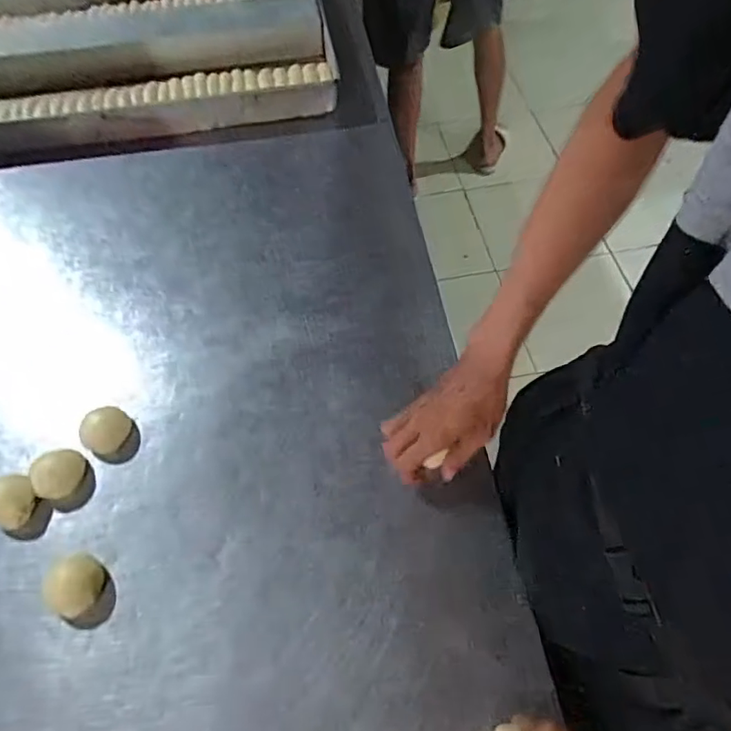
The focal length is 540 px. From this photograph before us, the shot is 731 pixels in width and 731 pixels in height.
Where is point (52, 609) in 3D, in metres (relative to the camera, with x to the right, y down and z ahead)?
(-0.300, 0.234, 0.516)

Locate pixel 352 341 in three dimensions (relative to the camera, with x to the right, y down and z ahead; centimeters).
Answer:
(-1.7, -3.1, 68.3)

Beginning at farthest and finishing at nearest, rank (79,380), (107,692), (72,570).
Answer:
(79,380) → (72,570) → (107,692)

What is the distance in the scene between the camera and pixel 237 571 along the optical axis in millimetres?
535

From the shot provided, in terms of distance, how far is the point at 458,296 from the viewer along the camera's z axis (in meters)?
1.753

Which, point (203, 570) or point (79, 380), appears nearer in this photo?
point (203, 570)

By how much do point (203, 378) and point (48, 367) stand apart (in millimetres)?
203

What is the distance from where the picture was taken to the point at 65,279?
73.1 cm

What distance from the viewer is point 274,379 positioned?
65.1 centimetres

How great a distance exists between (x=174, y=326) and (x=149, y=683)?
39.6cm

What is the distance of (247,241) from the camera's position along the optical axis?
0.752 metres

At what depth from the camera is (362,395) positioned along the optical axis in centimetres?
64.7

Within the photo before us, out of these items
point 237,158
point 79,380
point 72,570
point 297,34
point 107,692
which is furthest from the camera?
point 297,34

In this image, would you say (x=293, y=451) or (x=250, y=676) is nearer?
(x=250, y=676)

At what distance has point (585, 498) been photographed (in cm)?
41.4

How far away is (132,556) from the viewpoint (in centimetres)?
55.0

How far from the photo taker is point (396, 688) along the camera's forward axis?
0.481 meters

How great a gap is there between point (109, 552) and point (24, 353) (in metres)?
0.301

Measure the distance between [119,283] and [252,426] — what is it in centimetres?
29.3

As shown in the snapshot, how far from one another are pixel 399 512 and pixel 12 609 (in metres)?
0.395

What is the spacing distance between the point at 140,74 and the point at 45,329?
490 millimetres

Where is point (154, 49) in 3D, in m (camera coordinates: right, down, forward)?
(-0.341, -0.511, 0.870)

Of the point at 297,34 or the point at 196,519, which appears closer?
the point at 196,519
